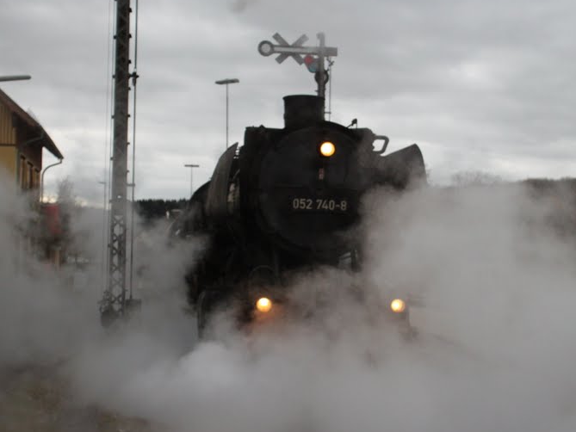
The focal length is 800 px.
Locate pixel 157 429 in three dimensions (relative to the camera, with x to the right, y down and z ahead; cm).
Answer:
(-120, 197, 740)

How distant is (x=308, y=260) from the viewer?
29.6ft

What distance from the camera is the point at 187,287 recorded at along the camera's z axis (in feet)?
40.4

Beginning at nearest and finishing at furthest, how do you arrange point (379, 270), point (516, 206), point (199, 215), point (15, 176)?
point (516, 206) → point (379, 270) → point (199, 215) → point (15, 176)

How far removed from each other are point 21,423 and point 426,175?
4.80 meters

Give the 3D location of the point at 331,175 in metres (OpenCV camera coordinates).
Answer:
(0.49, -0.45, 8.92)

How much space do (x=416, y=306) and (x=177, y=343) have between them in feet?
15.4

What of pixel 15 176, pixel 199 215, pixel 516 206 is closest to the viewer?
pixel 516 206

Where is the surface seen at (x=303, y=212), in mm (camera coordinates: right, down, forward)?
(175, -43, 8901)

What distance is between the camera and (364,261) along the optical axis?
28.8 ft

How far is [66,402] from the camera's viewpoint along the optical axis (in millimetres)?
8729

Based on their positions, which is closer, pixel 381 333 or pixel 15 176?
pixel 381 333

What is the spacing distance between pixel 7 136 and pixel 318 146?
79.4 ft

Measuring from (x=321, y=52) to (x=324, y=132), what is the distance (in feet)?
6.59

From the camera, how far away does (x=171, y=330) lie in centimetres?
1302

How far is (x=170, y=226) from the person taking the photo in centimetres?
1455

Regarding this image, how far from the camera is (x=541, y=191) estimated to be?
6888mm

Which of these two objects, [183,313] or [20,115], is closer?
[183,313]

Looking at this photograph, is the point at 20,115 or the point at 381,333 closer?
the point at 381,333

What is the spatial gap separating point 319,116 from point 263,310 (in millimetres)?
2485

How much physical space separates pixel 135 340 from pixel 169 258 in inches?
60.6

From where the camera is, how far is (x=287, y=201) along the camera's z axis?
886 centimetres

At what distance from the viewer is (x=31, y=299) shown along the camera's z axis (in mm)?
16649
